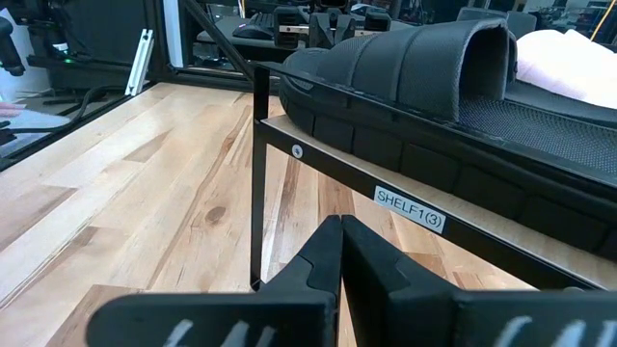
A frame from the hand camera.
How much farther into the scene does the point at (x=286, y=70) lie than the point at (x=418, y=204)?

3.2 cm.

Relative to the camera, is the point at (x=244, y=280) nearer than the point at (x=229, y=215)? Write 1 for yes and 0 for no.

1

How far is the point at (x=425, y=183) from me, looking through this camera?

13.9 cm.

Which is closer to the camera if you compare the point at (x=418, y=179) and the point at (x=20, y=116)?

The point at (x=418, y=179).

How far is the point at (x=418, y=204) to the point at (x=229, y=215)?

24.4 cm.

